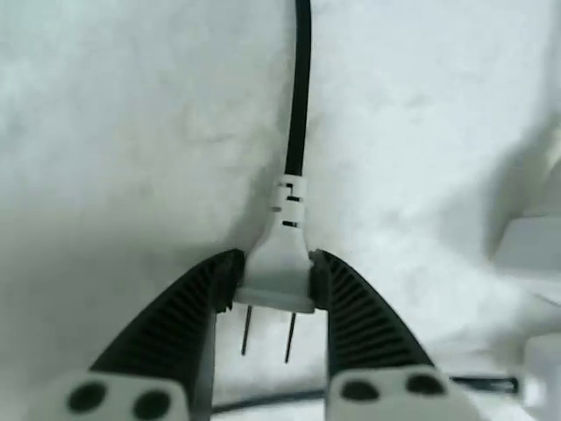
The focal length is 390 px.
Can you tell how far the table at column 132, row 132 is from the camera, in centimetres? 12.3 centimetres
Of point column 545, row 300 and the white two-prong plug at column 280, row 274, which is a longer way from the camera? point column 545, row 300
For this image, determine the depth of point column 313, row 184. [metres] 0.130 metres
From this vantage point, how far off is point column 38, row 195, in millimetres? 121 millimetres
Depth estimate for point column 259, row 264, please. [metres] 0.116 metres
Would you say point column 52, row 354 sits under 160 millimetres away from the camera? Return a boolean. true
